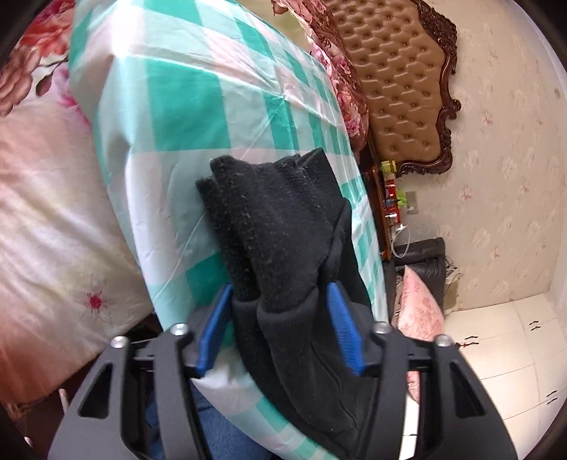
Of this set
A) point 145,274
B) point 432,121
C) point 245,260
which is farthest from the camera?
point 432,121

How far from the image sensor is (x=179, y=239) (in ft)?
0.309

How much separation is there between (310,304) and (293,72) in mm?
284

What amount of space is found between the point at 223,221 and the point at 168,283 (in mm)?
41

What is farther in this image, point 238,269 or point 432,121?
point 432,121

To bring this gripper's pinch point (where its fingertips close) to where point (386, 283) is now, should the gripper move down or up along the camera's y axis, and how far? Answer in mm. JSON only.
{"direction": "down", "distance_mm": 231}

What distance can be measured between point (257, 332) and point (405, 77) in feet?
5.182

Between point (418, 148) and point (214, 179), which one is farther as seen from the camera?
point (418, 148)

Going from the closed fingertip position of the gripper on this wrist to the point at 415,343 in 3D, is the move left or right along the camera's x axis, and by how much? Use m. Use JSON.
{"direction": "right", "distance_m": 0.053}

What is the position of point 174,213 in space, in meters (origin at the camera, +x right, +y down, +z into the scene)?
(-0.050, -0.008, 0.092)

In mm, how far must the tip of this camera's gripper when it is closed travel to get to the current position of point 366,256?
350

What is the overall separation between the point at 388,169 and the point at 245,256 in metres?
1.357

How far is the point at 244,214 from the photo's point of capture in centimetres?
9.8

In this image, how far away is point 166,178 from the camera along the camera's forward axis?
0.088 metres

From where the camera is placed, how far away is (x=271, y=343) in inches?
3.94

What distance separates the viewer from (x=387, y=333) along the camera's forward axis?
2.74 inches

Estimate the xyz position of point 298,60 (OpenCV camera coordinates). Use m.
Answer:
(0.025, -0.275, 0.269)

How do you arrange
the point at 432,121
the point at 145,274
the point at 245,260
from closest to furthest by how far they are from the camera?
the point at 145,274
the point at 245,260
the point at 432,121

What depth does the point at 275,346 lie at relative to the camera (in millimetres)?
100

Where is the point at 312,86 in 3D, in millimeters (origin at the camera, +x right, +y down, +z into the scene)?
(48, -239, 298)

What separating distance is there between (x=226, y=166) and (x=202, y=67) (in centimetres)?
8.0

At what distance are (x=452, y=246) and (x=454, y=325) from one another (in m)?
0.719

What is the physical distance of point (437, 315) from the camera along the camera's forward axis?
97.4cm

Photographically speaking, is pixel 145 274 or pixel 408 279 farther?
pixel 408 279

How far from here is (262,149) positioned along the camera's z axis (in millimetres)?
160

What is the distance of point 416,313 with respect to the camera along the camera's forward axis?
896 millimetres

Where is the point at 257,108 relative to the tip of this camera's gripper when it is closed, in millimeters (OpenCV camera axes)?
(-21, -134, 25)
